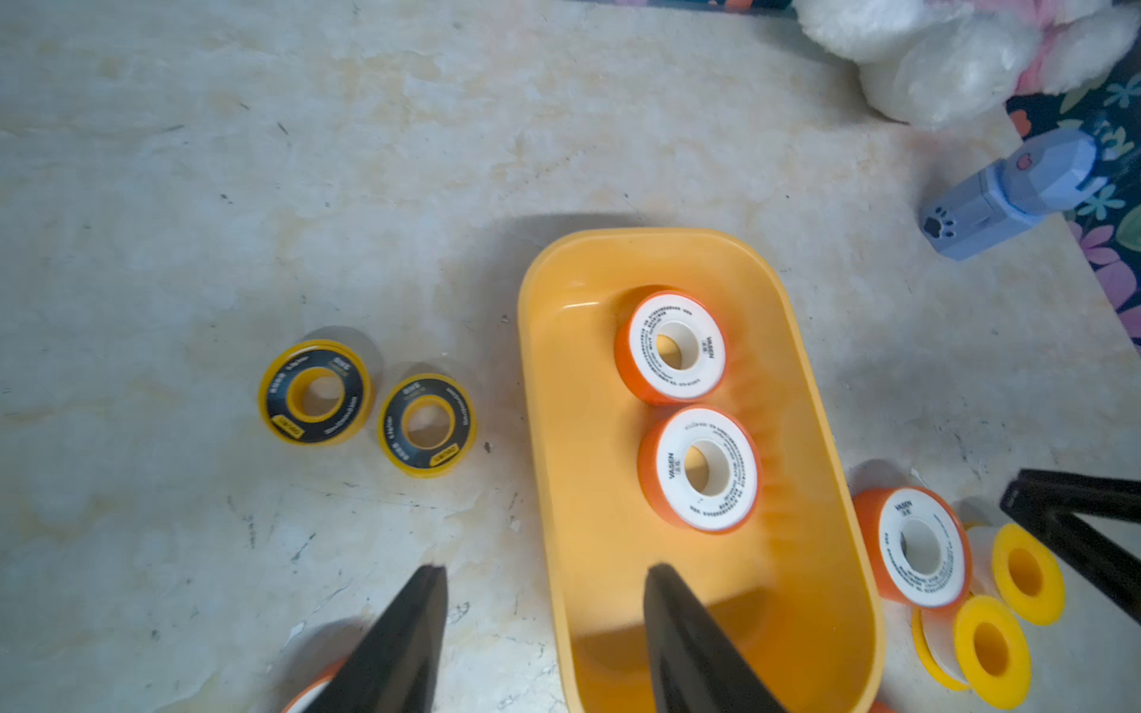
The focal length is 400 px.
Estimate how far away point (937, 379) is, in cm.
32.7
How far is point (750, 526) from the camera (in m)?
0.257
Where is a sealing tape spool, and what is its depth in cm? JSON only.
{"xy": [671, 315], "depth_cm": 26.1}
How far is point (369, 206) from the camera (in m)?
0.273
